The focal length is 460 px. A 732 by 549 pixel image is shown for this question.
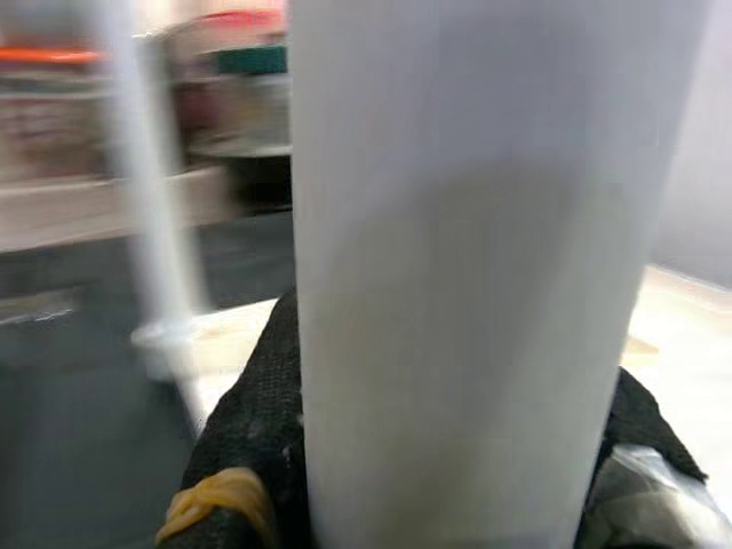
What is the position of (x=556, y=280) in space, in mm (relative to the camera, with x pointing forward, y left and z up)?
(53, -22, -2)

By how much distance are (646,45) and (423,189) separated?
2.6 cm

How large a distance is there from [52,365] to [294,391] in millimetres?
334

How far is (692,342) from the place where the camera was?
1.092ft

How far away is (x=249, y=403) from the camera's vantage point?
0.063 metres

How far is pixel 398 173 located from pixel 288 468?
0.039m

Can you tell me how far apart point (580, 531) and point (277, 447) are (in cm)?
4.3

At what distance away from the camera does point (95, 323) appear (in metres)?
0.371

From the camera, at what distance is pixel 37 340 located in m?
0.347

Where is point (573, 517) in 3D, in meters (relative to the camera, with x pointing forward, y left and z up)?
(0.062, -0.028, -0.034)

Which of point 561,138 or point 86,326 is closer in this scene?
point 561,138

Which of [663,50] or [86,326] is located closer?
[663,50]

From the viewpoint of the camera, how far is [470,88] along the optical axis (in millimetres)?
46

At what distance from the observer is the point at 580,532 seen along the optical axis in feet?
0.204

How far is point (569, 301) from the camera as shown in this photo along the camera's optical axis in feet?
0.177

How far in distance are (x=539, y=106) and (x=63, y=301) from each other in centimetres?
45.6

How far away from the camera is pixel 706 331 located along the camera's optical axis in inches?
13.78

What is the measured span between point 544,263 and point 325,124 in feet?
0.097

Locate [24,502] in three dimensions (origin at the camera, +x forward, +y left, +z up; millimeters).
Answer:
(223, 165, -114)

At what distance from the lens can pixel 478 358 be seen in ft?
0.183
